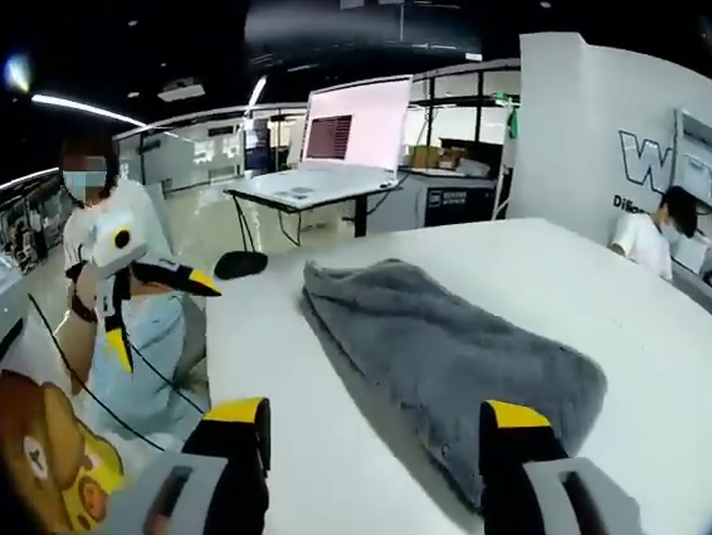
Operator: Please tell me the depth of the spot at <425, 314> as seen from the camera. Use cm.
Robot: About 28.0 centimetres.
Operator: Distance between the spot at <203, 455> and the spot at <425, 314> please
Use cm.
Robot: About 25.7 centimetres.
Operator: Of the two, the spot at <435, 101> and the spot at <357, 358>, which one is farther back?
Robot: The spot at <435, 101>.
Operator: Determine the distance from the spot at <438, 197> to the spot at <357, 358>. Use cm.
Robot: About 232.8 centimetres.
